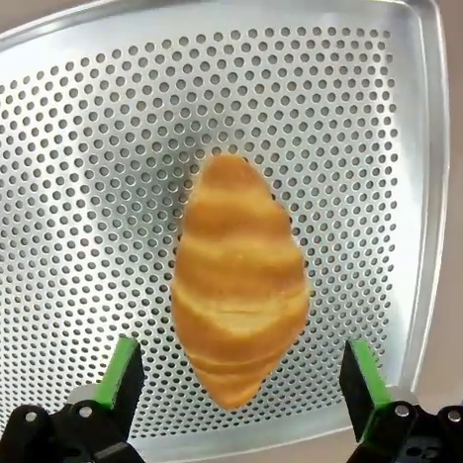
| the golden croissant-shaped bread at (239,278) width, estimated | 6.4 cm. |
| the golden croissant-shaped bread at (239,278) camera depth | 15.0 cm. |
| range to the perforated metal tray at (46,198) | 17.0 cm. |
